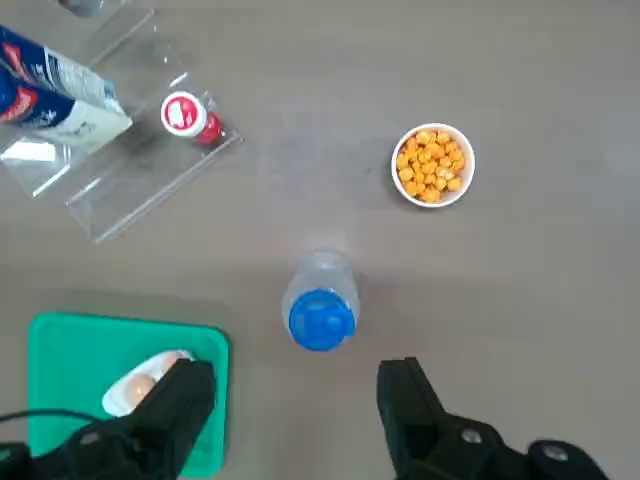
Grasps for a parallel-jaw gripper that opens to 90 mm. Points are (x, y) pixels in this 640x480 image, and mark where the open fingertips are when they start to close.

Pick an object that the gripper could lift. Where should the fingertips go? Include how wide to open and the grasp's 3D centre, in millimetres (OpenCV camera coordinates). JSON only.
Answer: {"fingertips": [[279, 304], [362, 316]], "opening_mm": 90, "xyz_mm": [-2, 71, 416]}

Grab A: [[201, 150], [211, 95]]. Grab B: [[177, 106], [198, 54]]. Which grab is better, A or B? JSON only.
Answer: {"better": "A", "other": "finger_hits_object"}

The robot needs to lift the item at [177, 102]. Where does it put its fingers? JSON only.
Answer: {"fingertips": [[179, 144], [203, 94]]}

